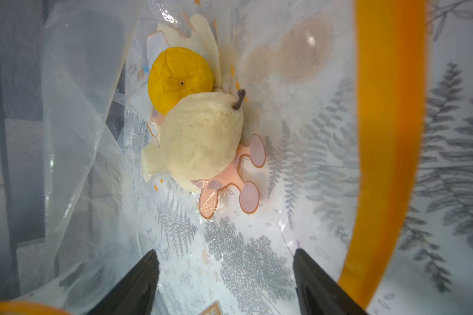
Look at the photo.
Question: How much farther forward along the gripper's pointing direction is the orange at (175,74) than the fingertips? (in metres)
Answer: About 0.131 m.

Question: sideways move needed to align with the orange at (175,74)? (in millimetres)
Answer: 49 mm to the left, approximately.

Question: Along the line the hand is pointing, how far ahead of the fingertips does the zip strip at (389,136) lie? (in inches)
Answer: The zip strip at (389,136) is 0.9 in ahead.

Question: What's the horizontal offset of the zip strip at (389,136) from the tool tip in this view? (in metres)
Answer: Best guess: 0.084 m to the right.

